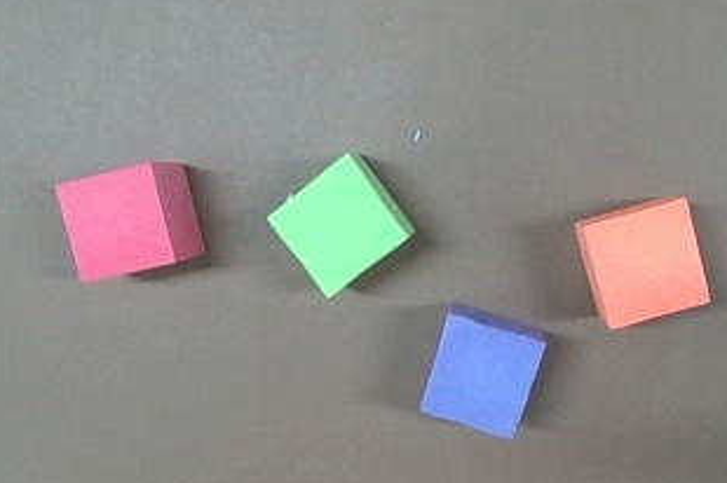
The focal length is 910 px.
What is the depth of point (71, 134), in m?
0.577
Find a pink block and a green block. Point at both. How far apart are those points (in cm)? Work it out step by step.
Pink block: pixel (132, 216), depth ≈ 52.5 cm
Green block: pixel (338, 226), depth ≈ 52.2 cm
Gap in the image plane ≈ 12.0 cm
Depth gap = 52.5 - 52.2 = 0.3 cm
Straight-line distance = √(gap in the image plane² + depth gap²) = √(12.0² + 0.3²) = 12.0 cm
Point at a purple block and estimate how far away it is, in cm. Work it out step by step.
Position in the image: (486, 369)
Opposite edges: (467, 424), (501, 317)
Span in the image = √((501 - 467)² + (424 - 317)²) = 112 px
Physical span ≈ 6.7 cm
Depth = focal length · physical span / span in the image = 910 · 6.7 / 112 = 54.4 cm
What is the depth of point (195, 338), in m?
0.598
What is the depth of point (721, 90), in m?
0.554
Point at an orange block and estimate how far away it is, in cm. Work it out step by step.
Position in the image: (641, 256)
Opposite edges: (629, 206), (658, 315)
Span in the image = √((658 - 629)² + (315 - 206)²) = 113 px
Physical span ≈ 6.4 cm
Depth = focal length · physical span / span in the image = 910 · 6.4 / 113 = 51.5 cm
